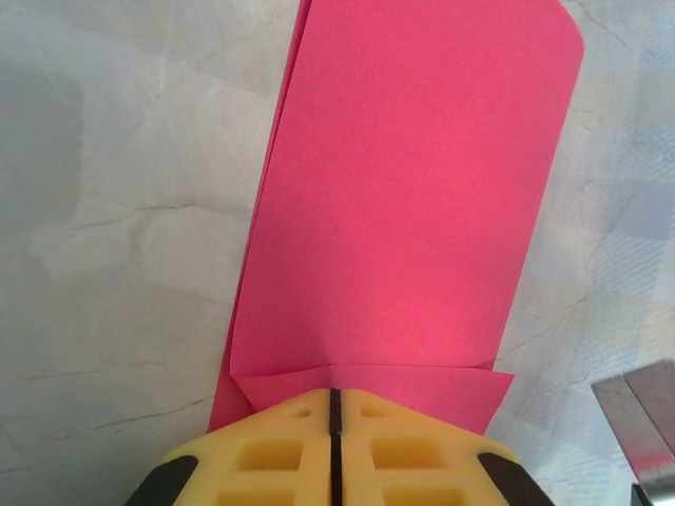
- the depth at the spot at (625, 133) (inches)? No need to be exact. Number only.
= 8
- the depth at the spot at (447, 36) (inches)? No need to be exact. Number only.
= 4
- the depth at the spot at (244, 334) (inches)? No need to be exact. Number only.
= 3
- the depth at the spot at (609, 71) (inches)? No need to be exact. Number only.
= 6
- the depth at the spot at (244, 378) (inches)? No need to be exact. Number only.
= 3
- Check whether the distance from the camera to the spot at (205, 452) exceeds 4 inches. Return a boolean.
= false
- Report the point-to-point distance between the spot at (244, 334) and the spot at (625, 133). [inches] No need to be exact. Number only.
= 8
